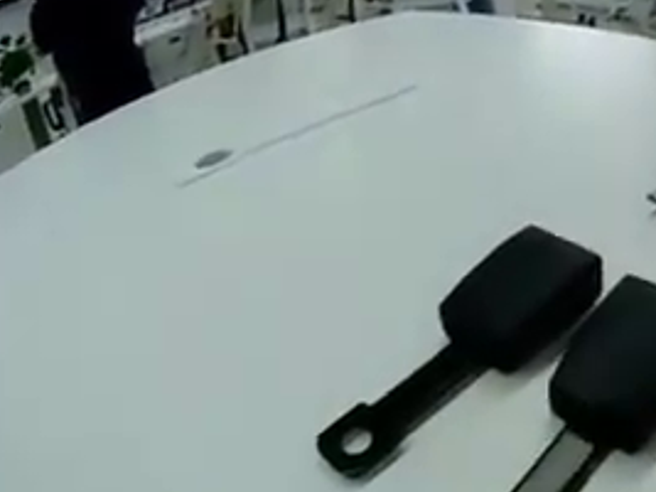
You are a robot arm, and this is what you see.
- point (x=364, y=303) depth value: 0.28 metres
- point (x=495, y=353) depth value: 0.22 metres
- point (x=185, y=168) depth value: 0.51 metres
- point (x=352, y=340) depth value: 0.26 metres
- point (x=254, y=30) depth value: 2.22 metres
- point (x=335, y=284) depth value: 0.30 metres
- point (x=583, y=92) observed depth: 0.47 metres
